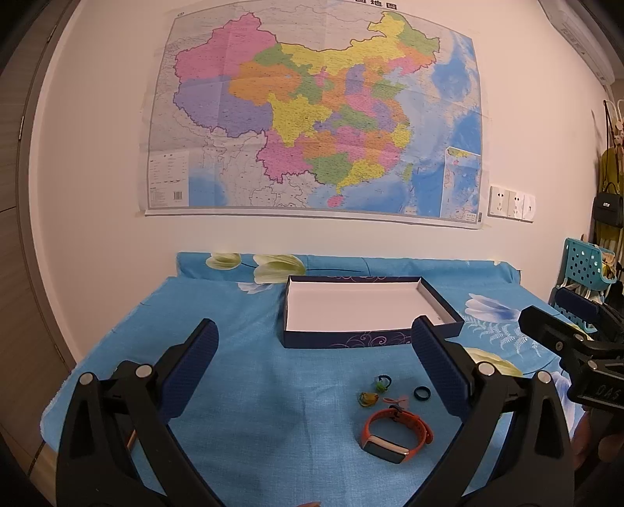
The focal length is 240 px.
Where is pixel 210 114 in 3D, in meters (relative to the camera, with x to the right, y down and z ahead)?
(-0.243, -0.323, 0.462)

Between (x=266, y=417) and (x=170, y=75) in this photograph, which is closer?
(x=266, y=417)

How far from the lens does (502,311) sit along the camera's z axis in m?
0.40

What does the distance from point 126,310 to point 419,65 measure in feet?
3.71

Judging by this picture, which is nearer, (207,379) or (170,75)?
(207,379)

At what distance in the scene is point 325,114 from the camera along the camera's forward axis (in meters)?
0.47

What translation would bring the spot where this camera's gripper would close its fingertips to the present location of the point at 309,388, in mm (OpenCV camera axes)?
(-5, 127, 121)

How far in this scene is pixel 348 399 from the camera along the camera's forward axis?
0.775 feet

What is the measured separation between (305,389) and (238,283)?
30.9 centimetres

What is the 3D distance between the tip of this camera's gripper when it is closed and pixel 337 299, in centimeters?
33.4

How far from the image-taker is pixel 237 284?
492 millimetres

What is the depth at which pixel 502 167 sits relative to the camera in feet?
1.68

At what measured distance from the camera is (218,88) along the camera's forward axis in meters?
0.44

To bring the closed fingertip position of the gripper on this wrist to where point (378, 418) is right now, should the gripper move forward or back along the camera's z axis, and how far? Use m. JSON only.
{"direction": "forward", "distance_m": 0.075}

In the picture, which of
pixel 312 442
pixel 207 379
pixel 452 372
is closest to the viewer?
pixel 452 372

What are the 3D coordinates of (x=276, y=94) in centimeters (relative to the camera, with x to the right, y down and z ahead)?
(-8.4, -35.5, 45.6)

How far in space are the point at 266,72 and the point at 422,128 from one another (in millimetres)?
394

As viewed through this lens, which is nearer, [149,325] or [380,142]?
[149,325]

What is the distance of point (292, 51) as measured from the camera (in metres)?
0.42

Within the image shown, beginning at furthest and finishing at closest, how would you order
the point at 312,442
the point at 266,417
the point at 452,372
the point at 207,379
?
the point at 207,379 > the point at 266,417 > the point at 312,442 > the point at 452,372

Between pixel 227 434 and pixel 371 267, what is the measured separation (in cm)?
46.5

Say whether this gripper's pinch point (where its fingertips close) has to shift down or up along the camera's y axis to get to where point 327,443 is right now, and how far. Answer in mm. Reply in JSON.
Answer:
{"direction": "down", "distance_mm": 152}

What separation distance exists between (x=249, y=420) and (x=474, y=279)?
2.113 ft

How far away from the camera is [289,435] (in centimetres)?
18.5

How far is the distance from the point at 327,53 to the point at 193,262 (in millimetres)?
606

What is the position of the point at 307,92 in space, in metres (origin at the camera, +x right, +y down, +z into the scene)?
(-0.015, -0.357, 0.455)

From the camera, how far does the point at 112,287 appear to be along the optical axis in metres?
0.58
